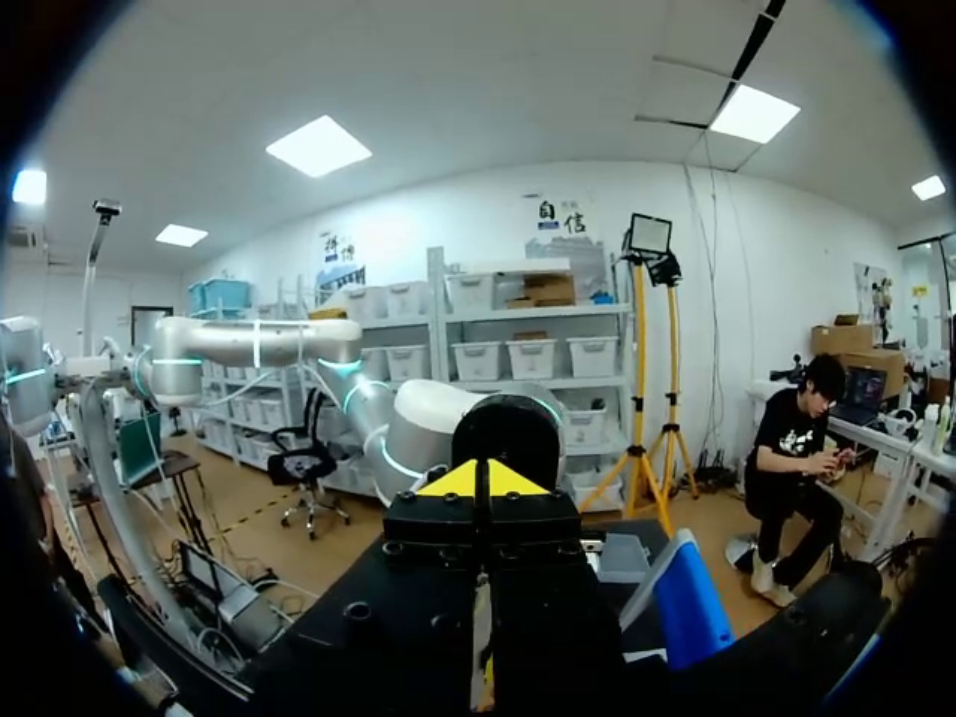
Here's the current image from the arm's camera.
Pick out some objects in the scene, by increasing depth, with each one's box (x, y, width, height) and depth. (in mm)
- black office chair: [267, 388, 84, 151]; 1636 mm
- white storage bin: [566, 336, 52, 42]; 1731 mm
- white storage bin: [565, 408, 41, 37]; 1745 mm
- white storage bin: [571, 478, 53, 34]; 1748 mm
- white storage bin: [506, 339, 51, 40]; 1797 mm
- white storage bin: [447, 273, 47, 41]; 1864 mm
- white storage bin: [451, 341, 51, 40]; 1868 mm
- cardboard box: [524, 273, 51, 33]; 1959 mm
- white storage bin: [385, 345, 42, 36]; 1972 mm
- white storage bin: [385, 282, 42, 36]; 1988 mm
- white storage bin: [361, 348, 27, 33]; 2029 mm
- white storage bin: [341, 285, 44, 38]; 2031 mm
- white storage bin: [258, 399, 27, 31]; 2272 mm
- blue storage bin: [205, 278, 46, 33]; 2638 mm

